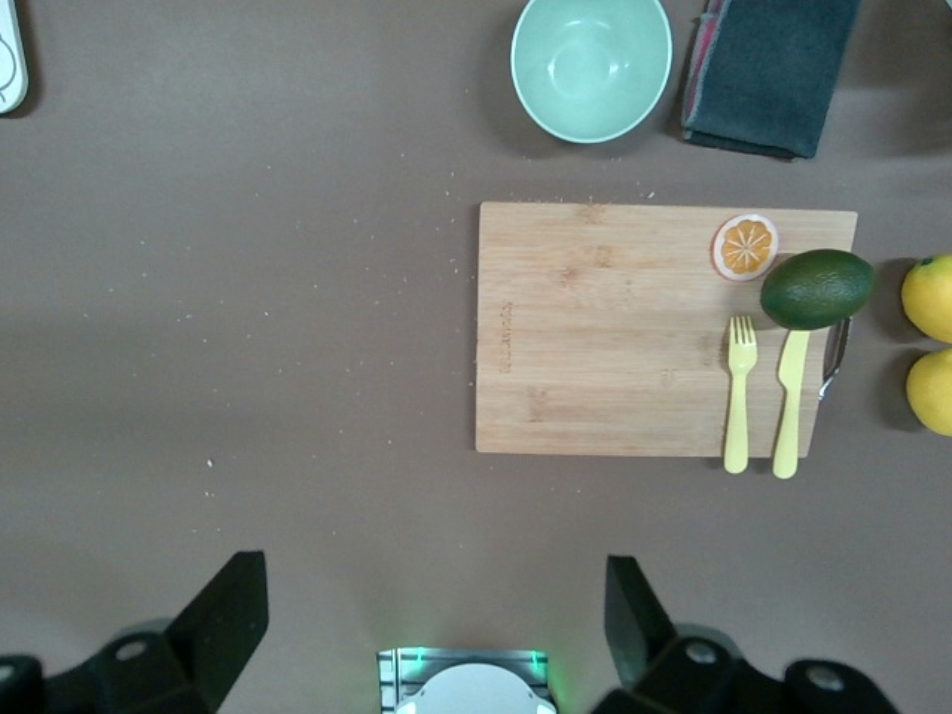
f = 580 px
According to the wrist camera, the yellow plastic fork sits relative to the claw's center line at 3 centimetres up.
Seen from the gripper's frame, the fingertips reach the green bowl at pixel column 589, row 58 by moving 10 centimetres to the right, 27 centimetres up and 33 centimetres forward.
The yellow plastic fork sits 52 centimetres from the camera.
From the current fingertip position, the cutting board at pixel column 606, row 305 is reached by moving 13 centimetres to the right, 7 centimetres up and 36 centimetres forward.
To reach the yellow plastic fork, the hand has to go right.
